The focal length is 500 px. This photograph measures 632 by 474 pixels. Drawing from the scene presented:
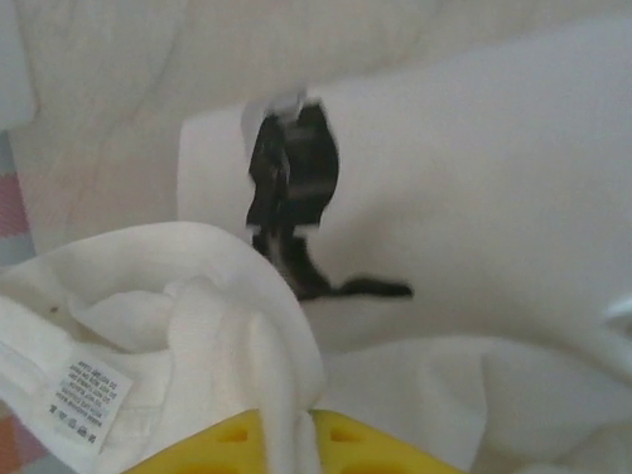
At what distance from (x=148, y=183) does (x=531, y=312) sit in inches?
11.59

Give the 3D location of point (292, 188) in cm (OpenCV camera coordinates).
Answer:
(-1.1, -2.1, 22.1)

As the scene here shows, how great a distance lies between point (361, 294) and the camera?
216mm

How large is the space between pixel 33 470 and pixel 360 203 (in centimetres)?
77.3

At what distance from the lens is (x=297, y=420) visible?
0.082 m

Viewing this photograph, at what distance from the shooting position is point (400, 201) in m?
0.192

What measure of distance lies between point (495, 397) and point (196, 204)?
217 millimetres

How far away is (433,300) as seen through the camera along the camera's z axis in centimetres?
19.8

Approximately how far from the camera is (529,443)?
16.7 cm

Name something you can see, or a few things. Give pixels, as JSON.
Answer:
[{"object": "white care label", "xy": [87, 392]}]

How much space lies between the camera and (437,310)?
19.8cm

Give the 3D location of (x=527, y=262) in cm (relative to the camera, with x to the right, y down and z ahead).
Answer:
(6.9, 0.9, 16.6)

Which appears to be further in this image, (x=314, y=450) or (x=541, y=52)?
(x=541, y=52)

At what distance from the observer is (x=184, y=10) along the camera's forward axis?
0.964ft

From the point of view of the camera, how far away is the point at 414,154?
0.185 metres

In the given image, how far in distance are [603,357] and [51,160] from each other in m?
0.545

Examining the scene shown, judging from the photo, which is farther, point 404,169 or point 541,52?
point 404,169

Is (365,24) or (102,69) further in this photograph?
(102,69)
